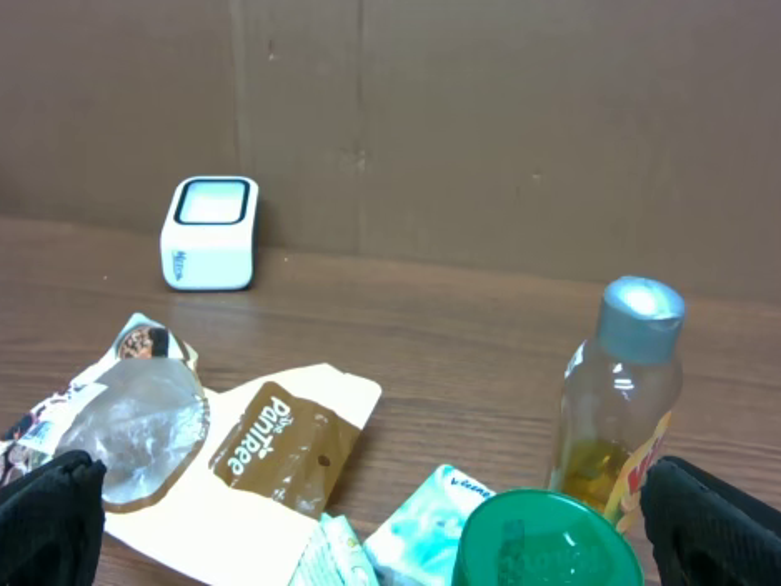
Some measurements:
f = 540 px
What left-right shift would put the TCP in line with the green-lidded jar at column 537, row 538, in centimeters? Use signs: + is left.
-5.6
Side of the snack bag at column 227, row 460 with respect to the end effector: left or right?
left
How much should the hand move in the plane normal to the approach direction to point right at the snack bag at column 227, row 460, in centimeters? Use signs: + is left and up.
8.4, -12.8
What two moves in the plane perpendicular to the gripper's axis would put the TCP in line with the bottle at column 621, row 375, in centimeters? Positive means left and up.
-9.6, -5.5
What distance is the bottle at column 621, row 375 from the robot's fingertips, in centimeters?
15.9
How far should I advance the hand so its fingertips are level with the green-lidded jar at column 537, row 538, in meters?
0.073
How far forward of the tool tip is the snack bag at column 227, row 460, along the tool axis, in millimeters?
144
